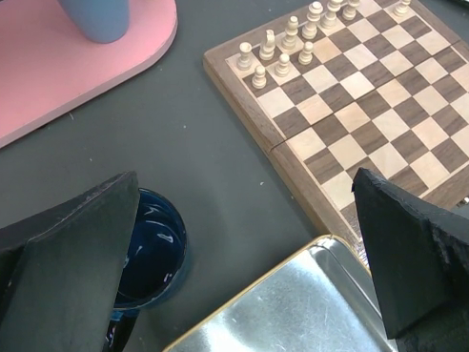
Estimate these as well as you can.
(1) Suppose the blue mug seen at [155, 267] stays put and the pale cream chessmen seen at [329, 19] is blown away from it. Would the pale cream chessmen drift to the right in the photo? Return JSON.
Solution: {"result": "yes"}
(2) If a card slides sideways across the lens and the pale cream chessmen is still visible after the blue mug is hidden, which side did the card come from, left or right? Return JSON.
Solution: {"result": "left"}
